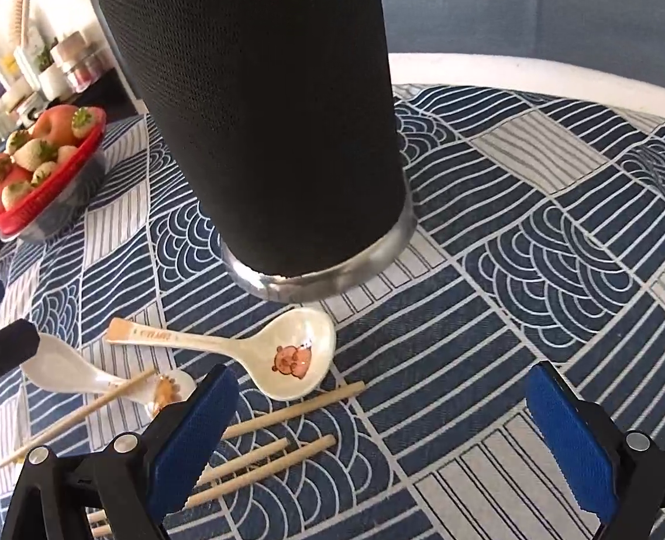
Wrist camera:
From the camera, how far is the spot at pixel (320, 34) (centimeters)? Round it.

9 centimeters

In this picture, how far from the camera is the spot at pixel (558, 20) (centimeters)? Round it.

22 centimeters

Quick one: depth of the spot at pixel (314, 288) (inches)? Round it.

7 inches

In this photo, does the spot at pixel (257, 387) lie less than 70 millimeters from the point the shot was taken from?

No

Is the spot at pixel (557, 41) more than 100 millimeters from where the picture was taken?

Yes

